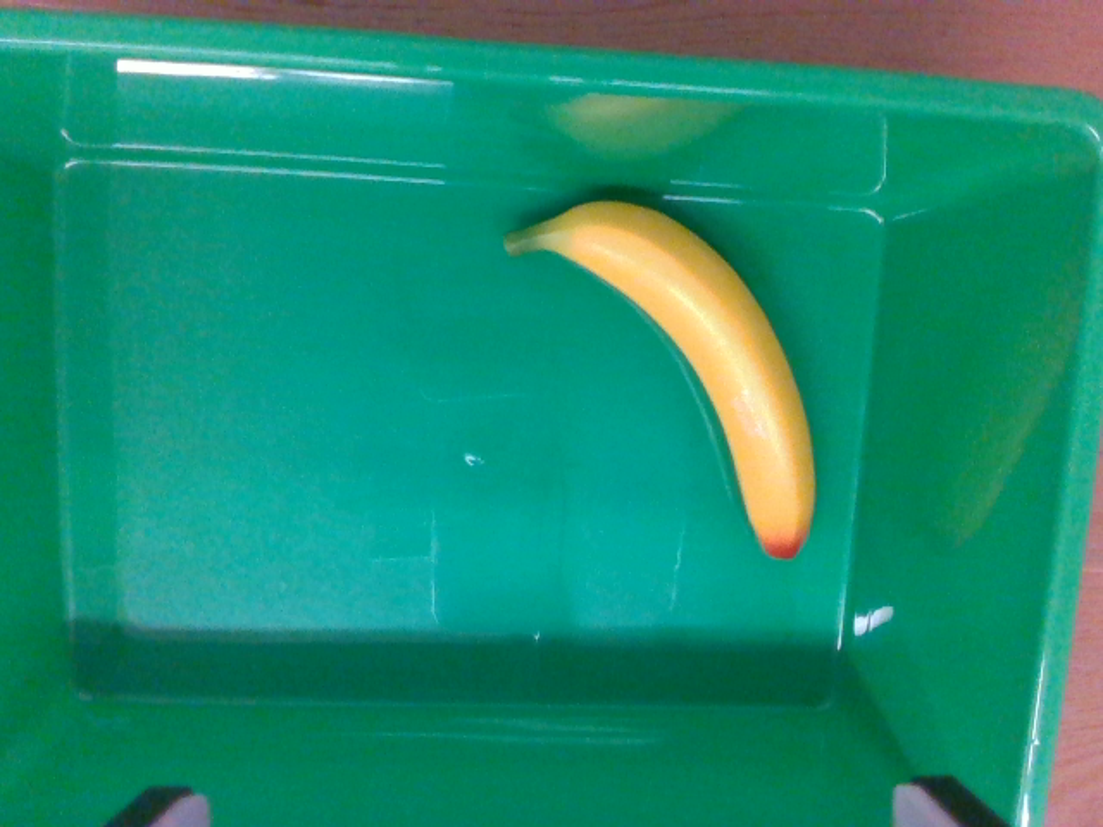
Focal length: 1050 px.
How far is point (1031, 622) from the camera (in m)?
0.365
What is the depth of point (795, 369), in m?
0.466
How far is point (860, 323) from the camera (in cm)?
46.5
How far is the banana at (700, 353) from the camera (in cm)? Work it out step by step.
Real span ≈ 15.3 cm
Opposite edges: (574, 207), (814, 486)
Span in the image = √((814 - 574)² + (486 - 207)²) = 368 px
Depth = focal length × real span / span in the image = 1050 × 15.3 / 368 = 43.7 cm
